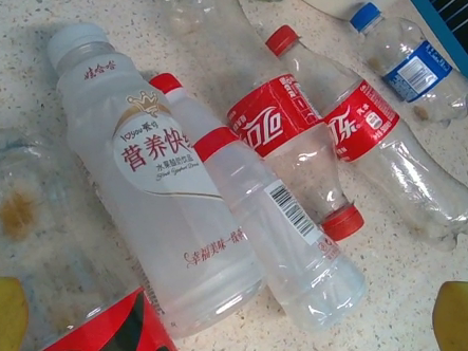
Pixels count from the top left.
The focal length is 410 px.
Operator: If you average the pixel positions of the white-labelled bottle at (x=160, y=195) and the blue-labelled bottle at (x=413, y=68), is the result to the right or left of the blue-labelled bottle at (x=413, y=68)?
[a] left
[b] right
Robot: a
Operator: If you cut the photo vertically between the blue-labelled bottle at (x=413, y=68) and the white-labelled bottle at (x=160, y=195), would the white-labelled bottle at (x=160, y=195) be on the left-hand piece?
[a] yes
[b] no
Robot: a
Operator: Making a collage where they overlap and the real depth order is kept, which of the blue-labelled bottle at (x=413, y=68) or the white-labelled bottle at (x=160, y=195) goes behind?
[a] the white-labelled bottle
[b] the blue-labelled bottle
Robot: b
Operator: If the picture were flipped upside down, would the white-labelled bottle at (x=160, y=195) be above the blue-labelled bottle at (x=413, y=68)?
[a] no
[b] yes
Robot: b
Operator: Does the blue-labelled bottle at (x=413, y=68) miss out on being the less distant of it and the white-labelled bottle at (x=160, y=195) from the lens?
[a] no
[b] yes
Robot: b
